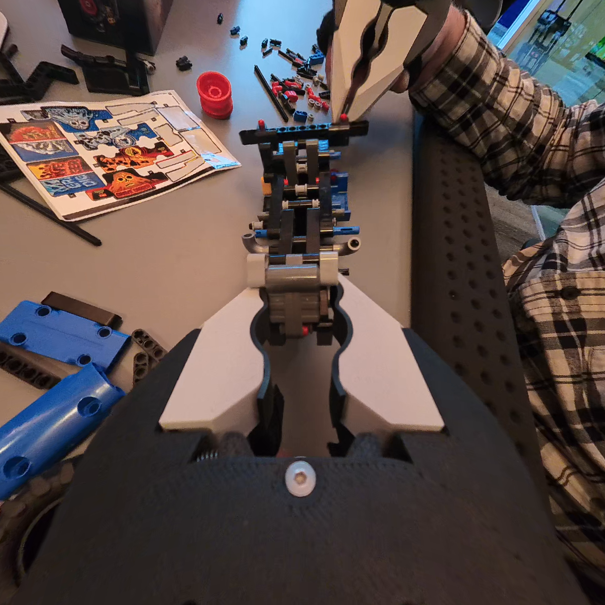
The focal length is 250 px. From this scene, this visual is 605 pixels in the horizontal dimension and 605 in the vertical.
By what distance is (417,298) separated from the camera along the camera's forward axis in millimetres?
223

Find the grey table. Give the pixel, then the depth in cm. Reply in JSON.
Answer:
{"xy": [183, 262], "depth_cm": 18.1}

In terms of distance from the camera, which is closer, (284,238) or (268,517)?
(268,517)

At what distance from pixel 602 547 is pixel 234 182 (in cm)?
43.0

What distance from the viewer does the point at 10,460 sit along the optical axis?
0.109m

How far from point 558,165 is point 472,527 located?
465 mm

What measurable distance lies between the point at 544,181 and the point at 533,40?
193.14 inches

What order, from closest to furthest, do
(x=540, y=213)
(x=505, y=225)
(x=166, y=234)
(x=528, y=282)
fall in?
(x=166, y=234)
(x=528, y=282)
(x=505, y=225)
(x=540, y=213)

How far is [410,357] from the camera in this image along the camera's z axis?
0.265 ft

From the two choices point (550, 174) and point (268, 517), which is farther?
point (550, 174)

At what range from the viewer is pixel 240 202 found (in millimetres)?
219

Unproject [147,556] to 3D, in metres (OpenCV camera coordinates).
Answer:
(-0.025, 0.040, 0.040)

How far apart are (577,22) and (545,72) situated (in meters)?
0.594

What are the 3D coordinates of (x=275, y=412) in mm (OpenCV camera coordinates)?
(-17, 68, 157)

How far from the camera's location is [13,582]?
0.089 meters

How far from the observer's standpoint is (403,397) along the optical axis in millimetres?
69

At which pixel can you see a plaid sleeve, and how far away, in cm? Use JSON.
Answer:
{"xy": [523, 131], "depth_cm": 31.3}

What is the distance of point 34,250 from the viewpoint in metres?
0.155

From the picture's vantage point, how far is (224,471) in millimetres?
50
